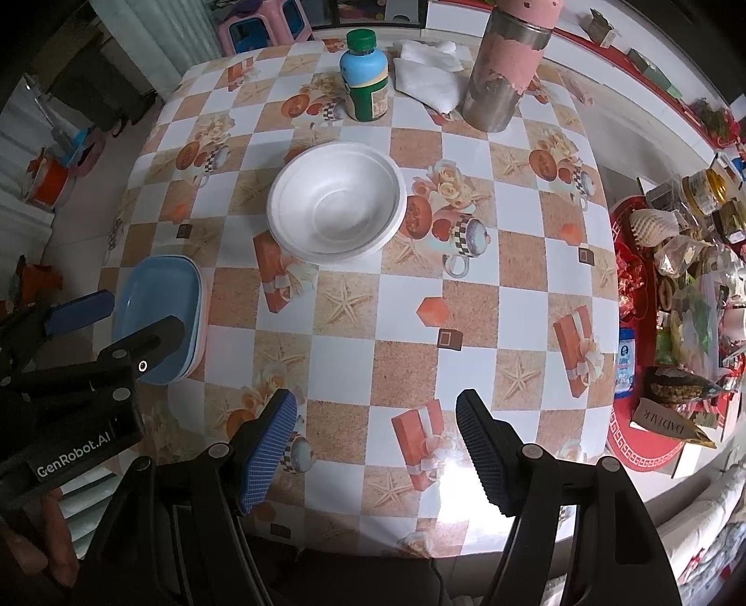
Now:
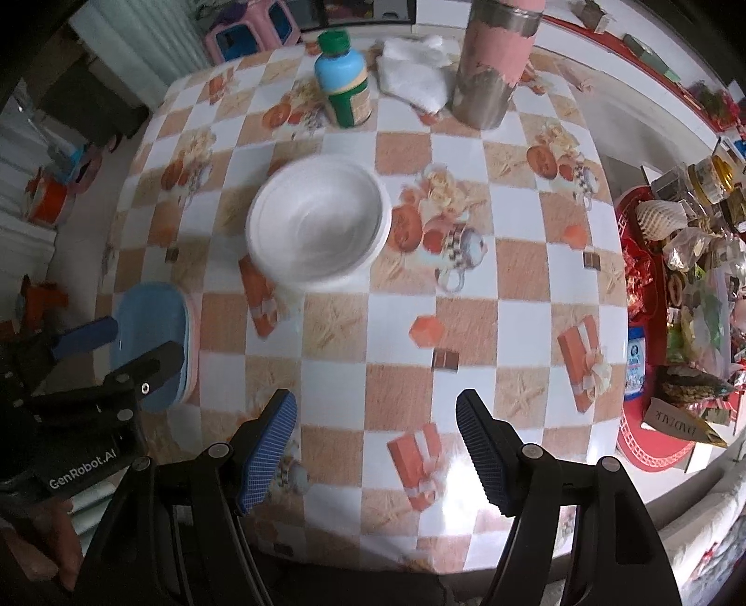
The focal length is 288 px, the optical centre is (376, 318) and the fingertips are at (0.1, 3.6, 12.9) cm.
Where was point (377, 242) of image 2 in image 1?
[392, 226]
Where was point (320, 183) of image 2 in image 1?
[340, 168]
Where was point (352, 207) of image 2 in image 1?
[369, 192]
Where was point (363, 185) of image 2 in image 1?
[382, 173]
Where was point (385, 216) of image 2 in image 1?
[401, 202]
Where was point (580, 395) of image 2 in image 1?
[574, 380]
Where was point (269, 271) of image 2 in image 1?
[286, 247]
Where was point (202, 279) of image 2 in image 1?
[215, 255]
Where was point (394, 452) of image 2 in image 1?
[398, 428]
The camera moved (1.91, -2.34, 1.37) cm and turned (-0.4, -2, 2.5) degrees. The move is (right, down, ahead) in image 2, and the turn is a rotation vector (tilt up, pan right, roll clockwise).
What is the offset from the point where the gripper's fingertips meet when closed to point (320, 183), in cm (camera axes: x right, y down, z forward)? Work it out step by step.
Same point in image 1: (340, 168)
Lens distortion: significant, but it mostly cancels in the depth
Without the rotation = (340, 168) rotated by (0.4, 2, -2.5) degrees = (344, 168)
Shift in x = 344 - 320 = 24 px
Pixels from centre = 344 - 376 = -32 px
Depth = (focal length * move right - pixels from centre * move ahead) / shift = (288 * 1.91 - (-32) * 1.37) / 24 = (550.08 - (-43.84)) / 24 = 593.92 / 24 = 24.7 cm
Right of the camera: about -5.3 cm
Down from the camera: about -12.7 cm
Offset = (right, down, depth) - fingertips = (-5.3, -12.7, 24.7) - (0.1, 3.6, 12.9) = (-5.4, -16.3, 11.8) cm
Would the fingertips close on that exact spot? no
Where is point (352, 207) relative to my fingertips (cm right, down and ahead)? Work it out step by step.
Same point in image 1: (369, 192)
Lens distortion: small
Without the rotation = (369, 192) rotated by (0.4, 2, -2.5) degrees = (373, 190)
Shift in x = 373 - 352 = 21 px
Pixels from centre = 373 - 376 = -3 px
Depth = (focal length * move right - pixels from centre * move ahead) / shift = (288 * 1.91 - (-3) * 1.37) / 21 = (550.08 - (-4.11)) / 21 = 554.19 / 21 = 26.4 cm
Right of the camera: about -2.3 cm
Down from the camera: about -10.8 cm
Offset = (right, down, depth) - fingertips = (-2.3, -10.8, 26.4) - (0.1, 3.6, 12.9) = (-2.4, -14.4, 13.5) cm
Would the fingertips close on that exact spot? no
